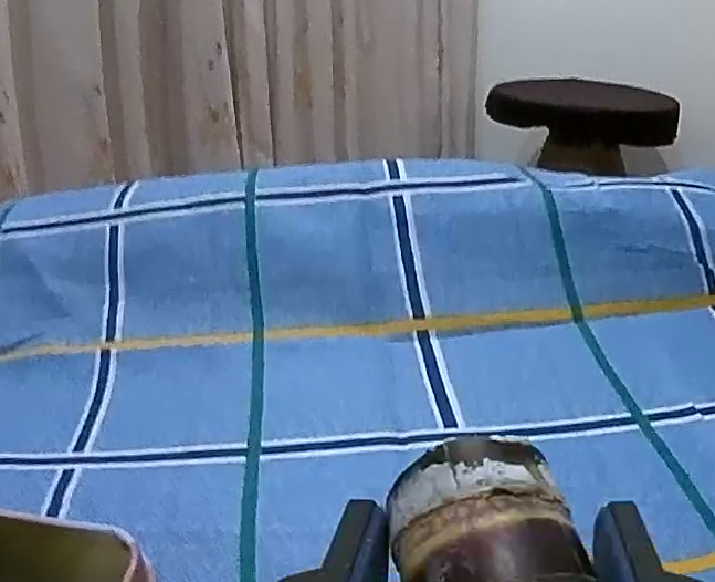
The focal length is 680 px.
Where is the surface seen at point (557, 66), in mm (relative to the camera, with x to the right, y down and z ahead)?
(732, -867, 2416)

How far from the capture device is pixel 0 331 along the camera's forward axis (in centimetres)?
33.8

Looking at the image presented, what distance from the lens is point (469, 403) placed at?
276 millimetres

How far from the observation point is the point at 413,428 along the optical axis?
0.264m

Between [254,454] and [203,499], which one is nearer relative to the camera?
[203,499]

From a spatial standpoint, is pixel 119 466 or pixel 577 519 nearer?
pixel 577 519

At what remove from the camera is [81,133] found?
1.162 meters

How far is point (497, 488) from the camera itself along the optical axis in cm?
10.8

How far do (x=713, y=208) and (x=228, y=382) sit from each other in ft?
0.888

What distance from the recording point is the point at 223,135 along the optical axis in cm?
139.0

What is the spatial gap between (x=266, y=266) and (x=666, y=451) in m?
0.210

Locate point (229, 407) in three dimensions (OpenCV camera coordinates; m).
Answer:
(-0.056, 0.049, 0.285)

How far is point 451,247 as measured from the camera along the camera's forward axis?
1.117ft

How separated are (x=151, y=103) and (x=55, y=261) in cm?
104.6

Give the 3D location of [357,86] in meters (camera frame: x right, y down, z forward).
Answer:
(-0.014, -0.586, 1.903)

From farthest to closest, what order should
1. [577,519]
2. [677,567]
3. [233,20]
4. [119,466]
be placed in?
[233,20], [119,466], [577,519], [677,567]

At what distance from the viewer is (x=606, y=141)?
76.97 inches

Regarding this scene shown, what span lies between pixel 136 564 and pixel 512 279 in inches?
9.33

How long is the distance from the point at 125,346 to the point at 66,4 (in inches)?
39.29

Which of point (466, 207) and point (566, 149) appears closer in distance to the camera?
point (466, 207)

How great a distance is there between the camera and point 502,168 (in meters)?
0.369

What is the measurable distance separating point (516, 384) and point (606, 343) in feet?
0.182

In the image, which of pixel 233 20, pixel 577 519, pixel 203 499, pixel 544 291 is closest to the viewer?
pixel 577 519
